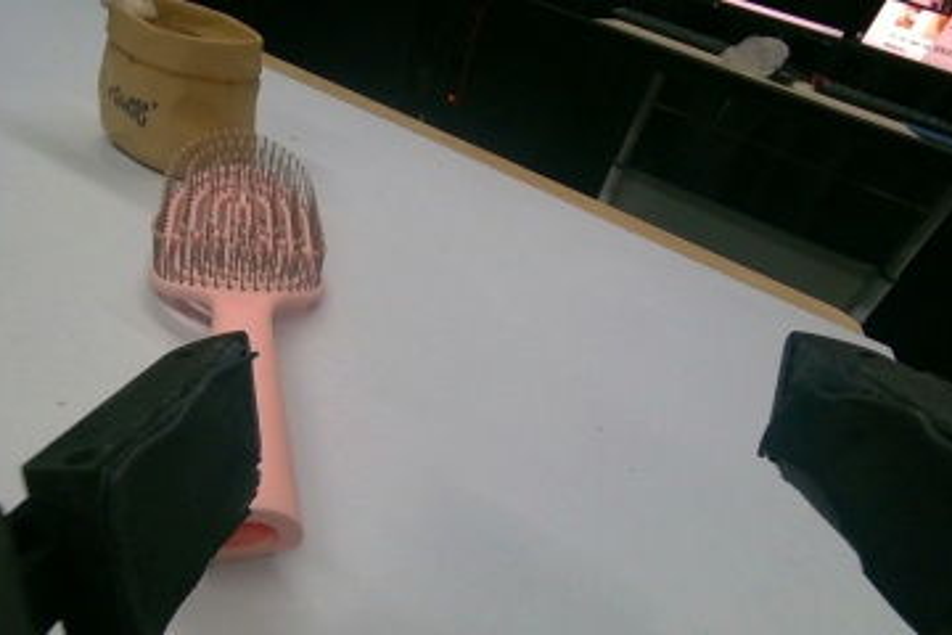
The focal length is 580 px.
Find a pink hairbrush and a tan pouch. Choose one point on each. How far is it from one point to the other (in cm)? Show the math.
Pink hairbrush: at (236, 223), depth ≈ 25.8 cm
Tan pouch: at (183, 59), depth ≈ 28.2 cm
Gap across the image ≈ 9.3 cm
Depth gap = 28.2 − 25.8 = 2.4 cm
Total distance = √(gap across the image² + depth gap²) = √(9.3² + 2.4²) = 9.6 cm
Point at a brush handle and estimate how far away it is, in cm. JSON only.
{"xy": [268, 535], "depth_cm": 14.8}
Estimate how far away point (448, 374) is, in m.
0.245
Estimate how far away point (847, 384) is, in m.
0.073
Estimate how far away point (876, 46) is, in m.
1.325
